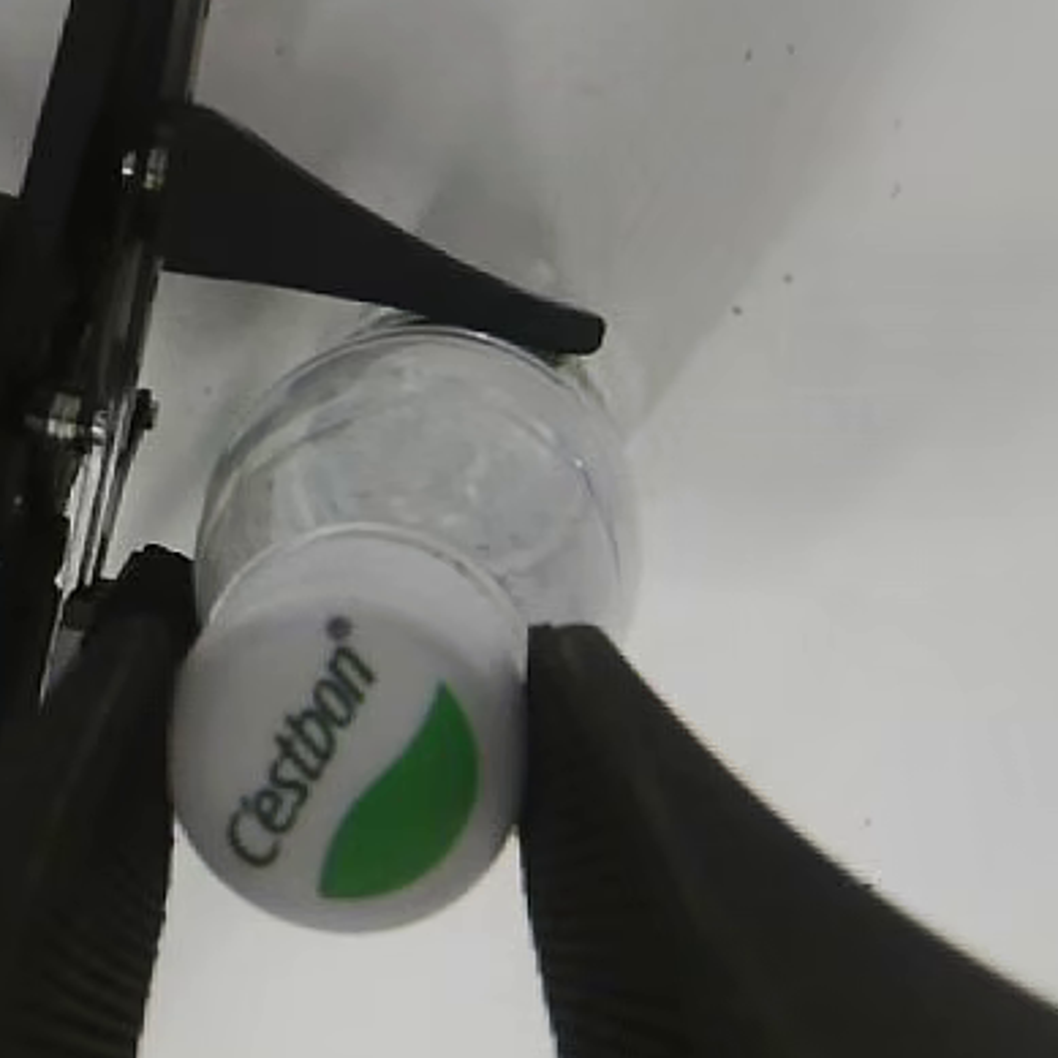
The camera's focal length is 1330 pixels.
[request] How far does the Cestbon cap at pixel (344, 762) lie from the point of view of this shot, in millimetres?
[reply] 110 mm
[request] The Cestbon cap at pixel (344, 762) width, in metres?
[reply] 0.029 m
